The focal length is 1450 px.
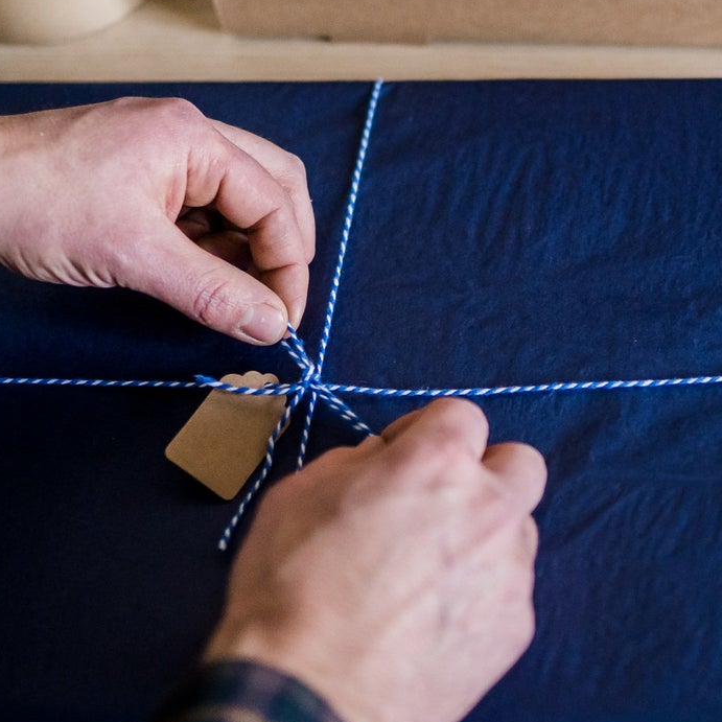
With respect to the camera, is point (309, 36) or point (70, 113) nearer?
point (70, 113)

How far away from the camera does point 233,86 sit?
76 centimetres

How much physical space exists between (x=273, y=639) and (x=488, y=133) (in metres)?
0.33

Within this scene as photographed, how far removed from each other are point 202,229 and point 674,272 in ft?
0.73

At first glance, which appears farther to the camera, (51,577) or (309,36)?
(309,36)

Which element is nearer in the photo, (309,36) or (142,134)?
(142,134)

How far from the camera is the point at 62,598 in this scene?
628 mm

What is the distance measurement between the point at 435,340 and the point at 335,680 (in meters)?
0.22

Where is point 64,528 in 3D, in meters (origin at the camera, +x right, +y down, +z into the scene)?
(-0.13, 0.07, 0.64)

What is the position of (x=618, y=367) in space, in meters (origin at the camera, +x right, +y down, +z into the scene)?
(0.11, 0.00, 0.64)

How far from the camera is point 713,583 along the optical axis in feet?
1.91

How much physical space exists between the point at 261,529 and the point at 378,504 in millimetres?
47

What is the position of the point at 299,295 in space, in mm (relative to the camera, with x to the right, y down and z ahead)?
(-28, -30, 664)

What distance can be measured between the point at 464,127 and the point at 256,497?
0.22 meters

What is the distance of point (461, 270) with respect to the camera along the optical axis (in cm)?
68

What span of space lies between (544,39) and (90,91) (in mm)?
249

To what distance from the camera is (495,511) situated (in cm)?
54

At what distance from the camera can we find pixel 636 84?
719 millimetres

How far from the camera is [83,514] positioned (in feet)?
2.11

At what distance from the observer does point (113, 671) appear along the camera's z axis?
61 cm

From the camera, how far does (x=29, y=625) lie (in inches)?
24.6
